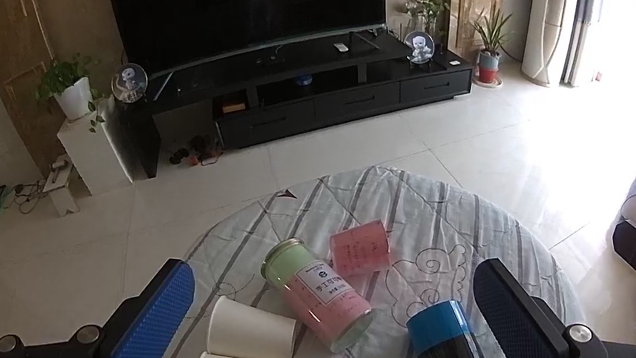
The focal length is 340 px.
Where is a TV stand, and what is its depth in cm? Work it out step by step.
Location: (373, 78)
Opposite edges: (283, 45), (306, 131)
Apparent span = sqrt((306 - 283)**2 + (131 - 45)**2) = 89 px
Real span ~ 50.6 cm
Distance = focal length * real span / apparent span = 340 * 50.6 / 89 = 193.3 cm
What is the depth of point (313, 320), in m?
0.328
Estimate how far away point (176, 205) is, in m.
1.535
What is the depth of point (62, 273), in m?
1.210
